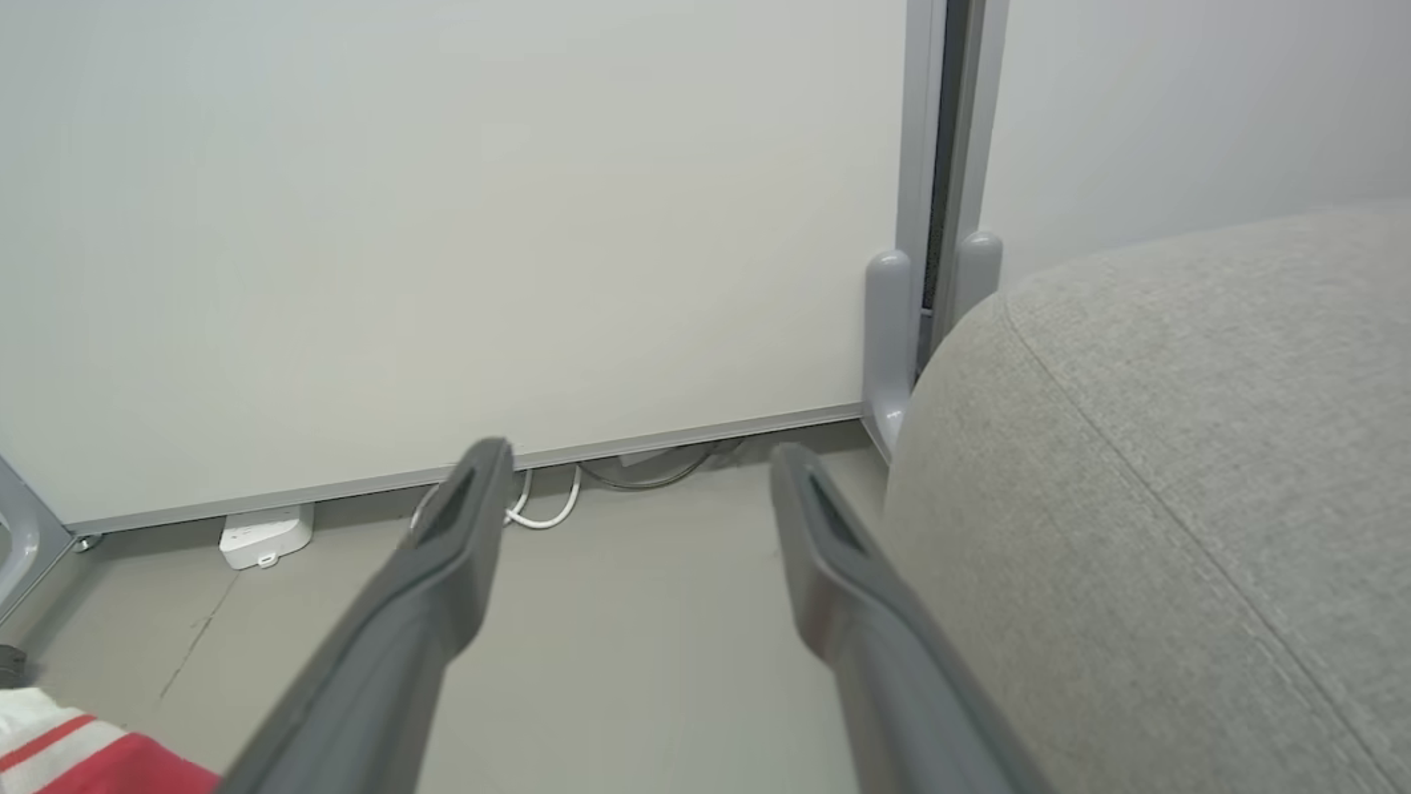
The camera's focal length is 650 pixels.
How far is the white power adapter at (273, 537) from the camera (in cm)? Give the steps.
Actual size ≈ 10.0 cm
Edge pixels: (219, 545), (311, 532)
Apparent size = sqrt((311 - 219)^2 + (545 - 532)^2) = 93 px
Depth = focal length * actual size / apparent size = 650 * 10.0 / 93 = 69.9 cm
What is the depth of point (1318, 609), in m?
0.155
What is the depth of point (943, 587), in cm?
30.8
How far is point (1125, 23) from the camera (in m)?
0.477
